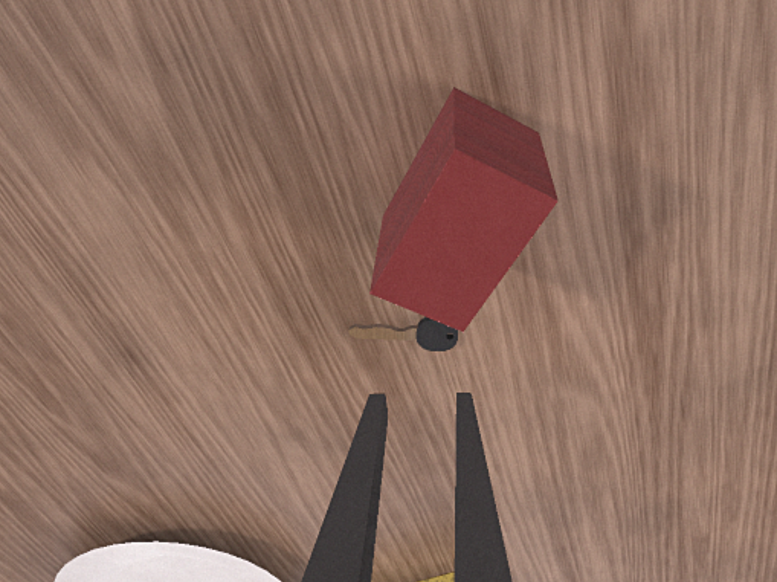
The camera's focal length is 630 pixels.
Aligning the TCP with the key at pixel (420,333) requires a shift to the left.
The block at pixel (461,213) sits 3 in from the gripper's fingertips.
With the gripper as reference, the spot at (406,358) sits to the left.
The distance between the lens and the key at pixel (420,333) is 12 in.
